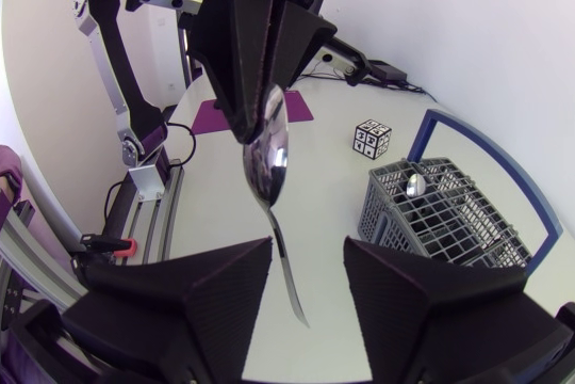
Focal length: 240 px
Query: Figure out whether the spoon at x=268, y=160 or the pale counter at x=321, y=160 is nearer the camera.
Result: the spoon
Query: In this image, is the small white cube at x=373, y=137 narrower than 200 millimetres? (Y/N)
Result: Y
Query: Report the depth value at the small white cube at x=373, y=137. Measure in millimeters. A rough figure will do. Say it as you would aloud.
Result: four hundred ninety-eight millimetres
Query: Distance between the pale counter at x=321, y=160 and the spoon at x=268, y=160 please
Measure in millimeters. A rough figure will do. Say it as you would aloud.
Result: four hundred thirty-six millimetres
